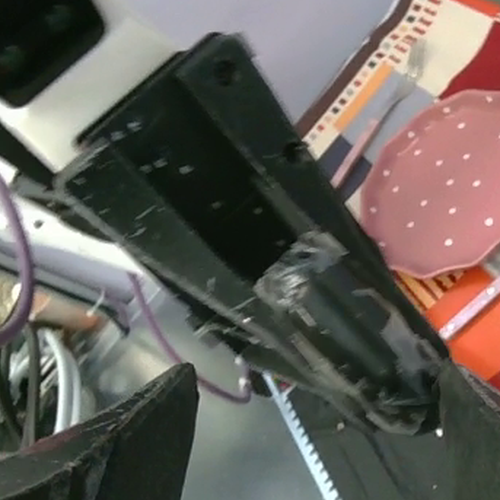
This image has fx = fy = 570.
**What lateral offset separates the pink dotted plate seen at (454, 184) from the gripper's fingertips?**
12.1 centimetres to the right.

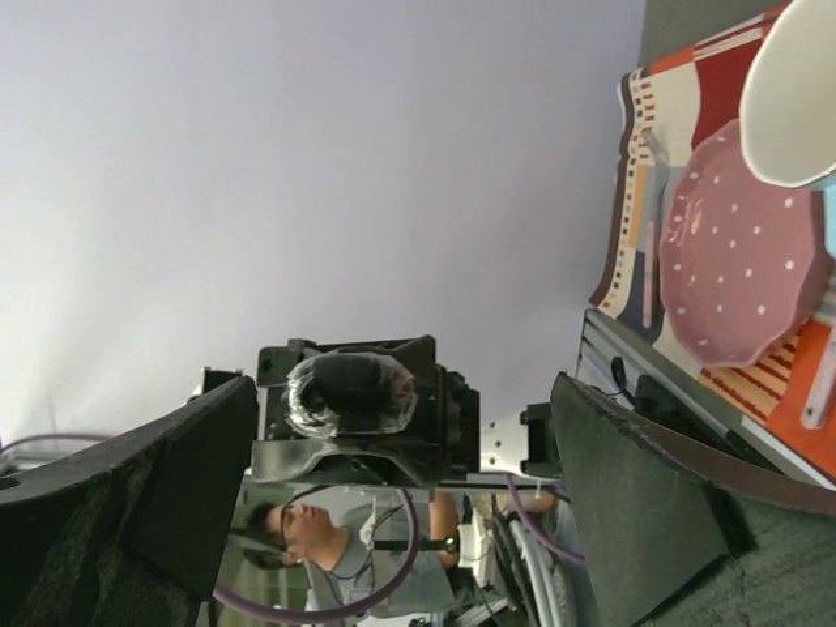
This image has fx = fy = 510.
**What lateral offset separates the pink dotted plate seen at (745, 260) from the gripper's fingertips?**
26.1 centimetres to the right.

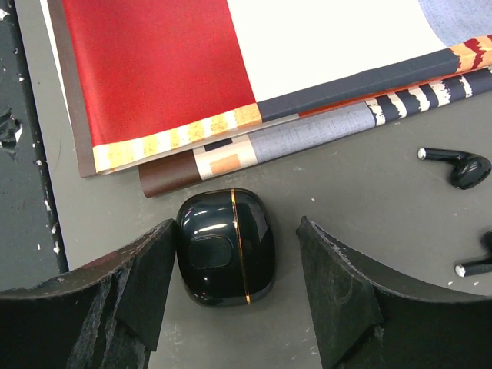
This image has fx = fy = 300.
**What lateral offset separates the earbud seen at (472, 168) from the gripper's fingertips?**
11.2 centimetres to the right.

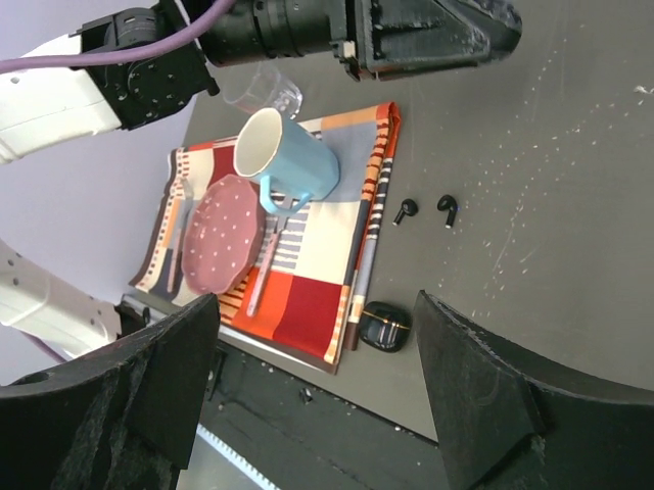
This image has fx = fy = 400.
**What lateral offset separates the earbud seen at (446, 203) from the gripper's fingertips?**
11.8 centimetres to the right.

